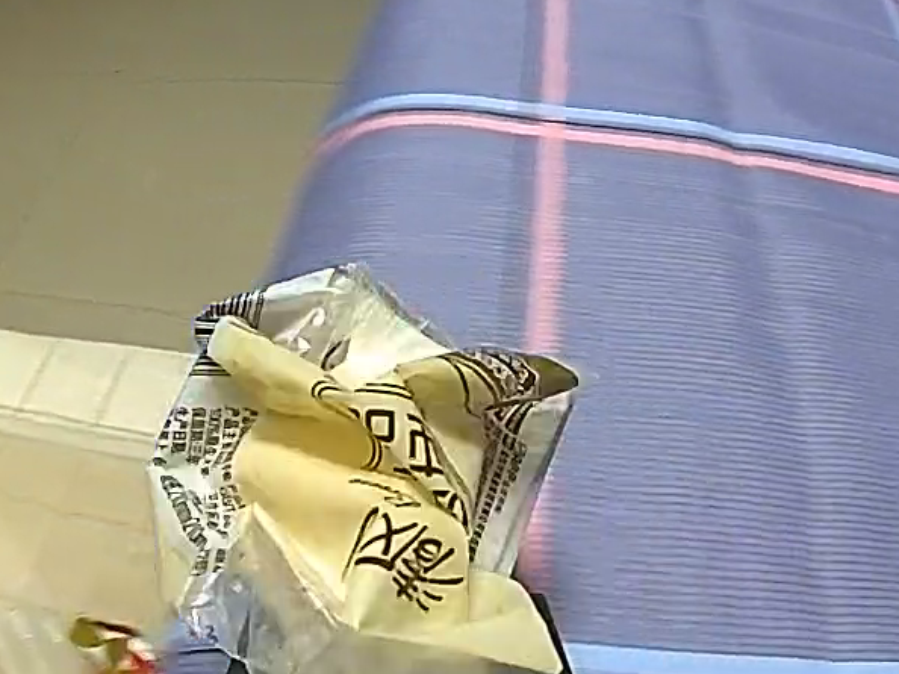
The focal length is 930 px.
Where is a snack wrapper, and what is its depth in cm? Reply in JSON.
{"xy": [350, 470], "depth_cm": 10.8}
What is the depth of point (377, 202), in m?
0.252
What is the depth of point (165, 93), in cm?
161.8
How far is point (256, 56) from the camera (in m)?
1.689
